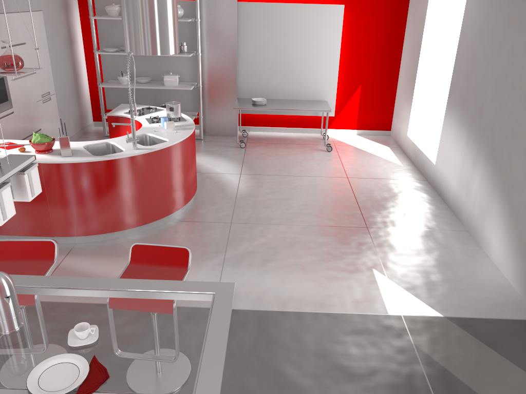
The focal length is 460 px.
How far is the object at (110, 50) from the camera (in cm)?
720.3
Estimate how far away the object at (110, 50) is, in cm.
719.7
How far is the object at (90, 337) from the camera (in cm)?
188.4
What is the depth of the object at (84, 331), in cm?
187.1
